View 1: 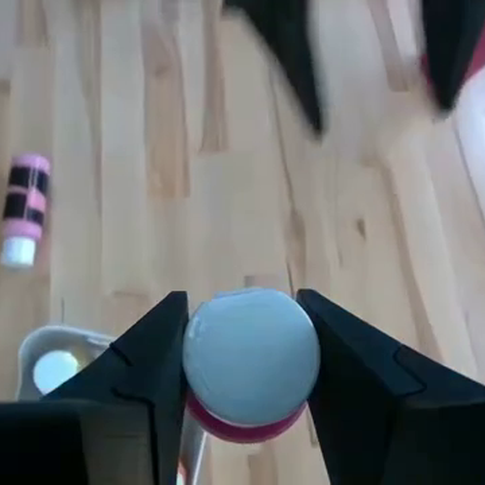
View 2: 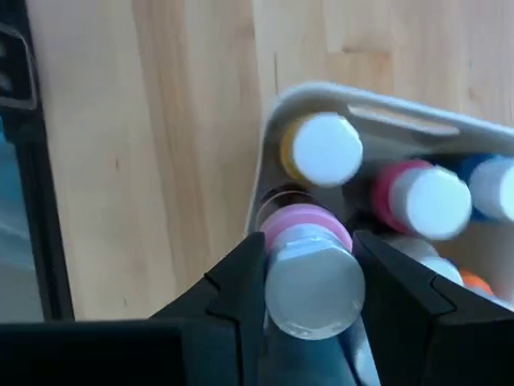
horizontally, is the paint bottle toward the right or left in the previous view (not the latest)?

left

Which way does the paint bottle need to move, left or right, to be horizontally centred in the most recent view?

left

